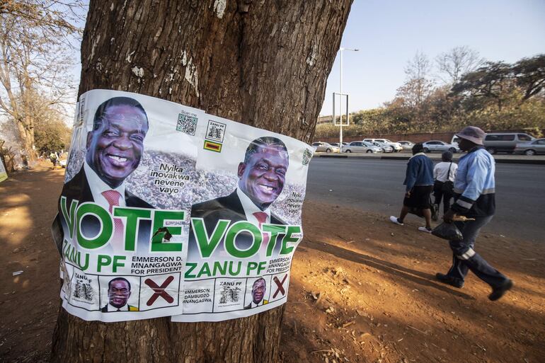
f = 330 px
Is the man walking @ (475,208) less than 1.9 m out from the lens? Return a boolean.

false

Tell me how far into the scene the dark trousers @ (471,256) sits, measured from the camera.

The distance from the camera to the dark trousers @ (471,256) is 3.19 m.

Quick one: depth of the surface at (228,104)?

The camera is separated from the surface at (228,104) by 1.60 m.

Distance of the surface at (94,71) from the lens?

The camera sees the surface at (94,71) at a depth of 1.45 m.

